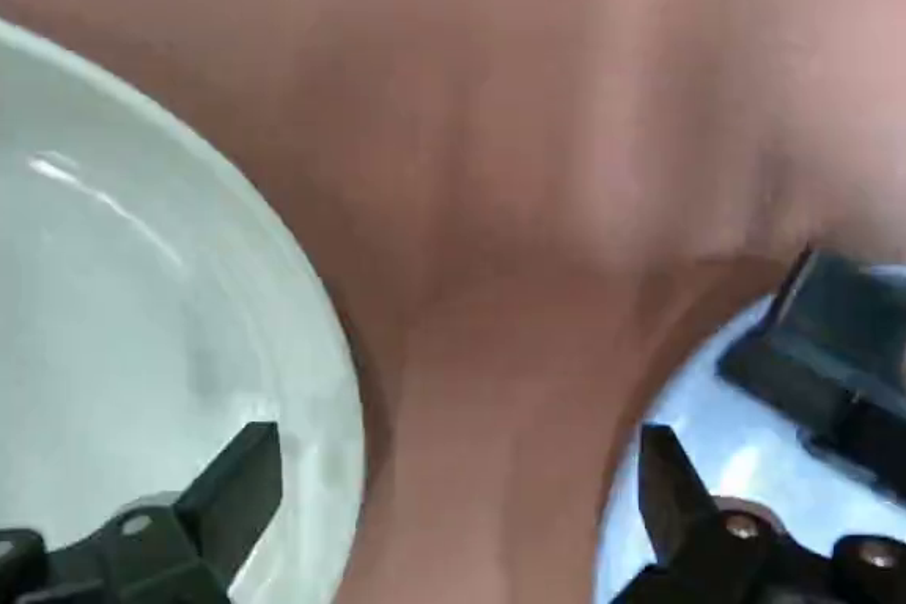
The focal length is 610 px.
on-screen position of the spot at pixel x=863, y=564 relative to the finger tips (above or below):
below
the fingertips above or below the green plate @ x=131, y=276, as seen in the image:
below
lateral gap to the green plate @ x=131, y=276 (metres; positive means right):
-0.083
